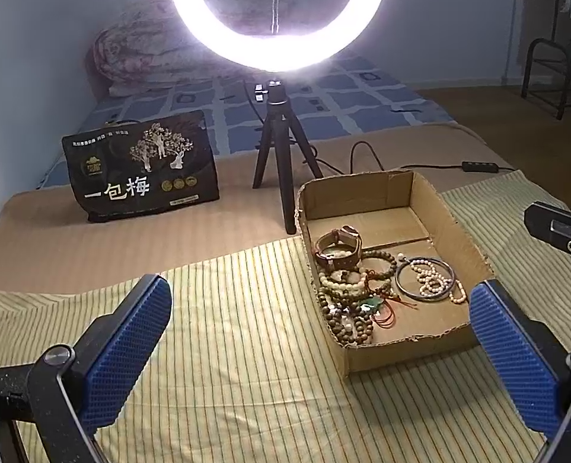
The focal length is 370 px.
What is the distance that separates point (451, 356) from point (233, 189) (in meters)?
0.412

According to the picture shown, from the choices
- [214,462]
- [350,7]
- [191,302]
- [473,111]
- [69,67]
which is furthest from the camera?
[473,111]

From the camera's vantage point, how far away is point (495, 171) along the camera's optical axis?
21.93 inches

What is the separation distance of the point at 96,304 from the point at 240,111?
628 mm

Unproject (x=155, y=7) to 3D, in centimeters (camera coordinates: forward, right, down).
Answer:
(93.8, -42.8, -68.2)

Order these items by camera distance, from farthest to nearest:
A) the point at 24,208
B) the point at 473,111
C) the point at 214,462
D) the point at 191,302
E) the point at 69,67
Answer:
the point at 473,111
the point at 69,67
the point at 24,208
the point at 191,302
the point at 214,462

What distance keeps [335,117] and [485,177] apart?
387 millimetres

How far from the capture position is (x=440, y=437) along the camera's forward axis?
0.854ft

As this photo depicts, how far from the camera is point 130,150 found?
494 mm

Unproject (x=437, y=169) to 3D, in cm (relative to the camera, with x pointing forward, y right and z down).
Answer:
(58.1, 25.9, -10.2)

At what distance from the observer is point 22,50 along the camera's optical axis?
60.1 centimetres

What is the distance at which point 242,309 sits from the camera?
1.303 feet

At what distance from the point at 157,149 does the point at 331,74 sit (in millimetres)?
780

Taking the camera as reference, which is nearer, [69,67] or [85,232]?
[85,232]

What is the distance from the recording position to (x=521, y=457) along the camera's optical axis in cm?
22.3

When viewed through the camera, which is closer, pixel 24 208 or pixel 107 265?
pixel 107 265

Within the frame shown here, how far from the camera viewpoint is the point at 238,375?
33.3 centimetres

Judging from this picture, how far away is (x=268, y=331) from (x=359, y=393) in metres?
0.114

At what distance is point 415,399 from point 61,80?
1.063 m

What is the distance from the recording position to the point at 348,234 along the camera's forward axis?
0.428 m

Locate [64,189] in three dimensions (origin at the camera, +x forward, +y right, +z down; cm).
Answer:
(60.7, -42.6, -6.4)

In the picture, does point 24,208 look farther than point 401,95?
No

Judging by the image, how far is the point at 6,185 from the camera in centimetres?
57.1
